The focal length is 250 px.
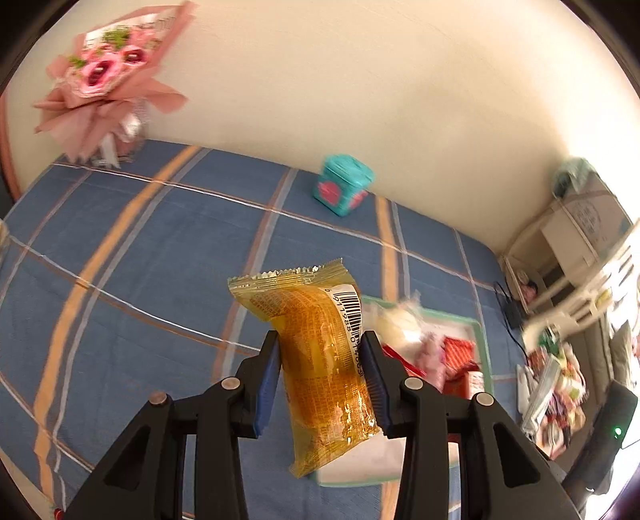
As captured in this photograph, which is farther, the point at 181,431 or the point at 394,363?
the point at 394,363

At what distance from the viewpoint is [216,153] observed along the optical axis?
1.471 feet

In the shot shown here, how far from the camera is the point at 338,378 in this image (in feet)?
0.325

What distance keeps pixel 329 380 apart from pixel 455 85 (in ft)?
1.848

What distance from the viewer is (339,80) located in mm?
370

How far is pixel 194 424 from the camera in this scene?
0.061m

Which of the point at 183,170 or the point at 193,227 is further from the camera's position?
the point at 183,170

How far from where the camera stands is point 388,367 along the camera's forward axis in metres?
0.086

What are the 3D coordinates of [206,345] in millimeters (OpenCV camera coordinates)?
(-126, 79, 249)

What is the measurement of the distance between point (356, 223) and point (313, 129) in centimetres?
23.1

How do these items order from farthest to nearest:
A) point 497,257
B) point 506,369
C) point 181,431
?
point 497,257
point 506,369
point 181,431

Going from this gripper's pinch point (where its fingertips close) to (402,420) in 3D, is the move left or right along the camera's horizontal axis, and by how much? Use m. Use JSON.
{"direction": "right", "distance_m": 0.026}

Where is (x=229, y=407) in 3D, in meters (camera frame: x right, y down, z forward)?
(-0.028, 0.042, 0.065)

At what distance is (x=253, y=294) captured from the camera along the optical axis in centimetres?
11.5

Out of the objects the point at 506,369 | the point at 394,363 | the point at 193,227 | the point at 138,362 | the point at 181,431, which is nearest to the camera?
the point at 181,431

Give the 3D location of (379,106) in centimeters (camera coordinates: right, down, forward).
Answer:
(12.4, -34.3, 40.4)

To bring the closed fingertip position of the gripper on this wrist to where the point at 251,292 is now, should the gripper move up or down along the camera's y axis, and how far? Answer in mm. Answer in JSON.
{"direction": "up", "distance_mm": 26}

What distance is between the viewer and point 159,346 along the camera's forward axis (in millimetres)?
226

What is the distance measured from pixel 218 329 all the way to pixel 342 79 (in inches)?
19.18

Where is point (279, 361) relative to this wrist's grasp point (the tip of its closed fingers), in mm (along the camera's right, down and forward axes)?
(-17, 3, -27)

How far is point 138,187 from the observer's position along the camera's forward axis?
1.095 ft

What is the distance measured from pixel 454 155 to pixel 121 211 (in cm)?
68.1

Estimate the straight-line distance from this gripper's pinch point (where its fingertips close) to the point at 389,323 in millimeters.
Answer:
179

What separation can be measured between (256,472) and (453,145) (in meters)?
0.667

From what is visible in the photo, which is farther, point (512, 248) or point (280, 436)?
point (512, 248)

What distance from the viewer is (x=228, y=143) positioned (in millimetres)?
479

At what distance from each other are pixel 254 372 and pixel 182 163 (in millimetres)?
479
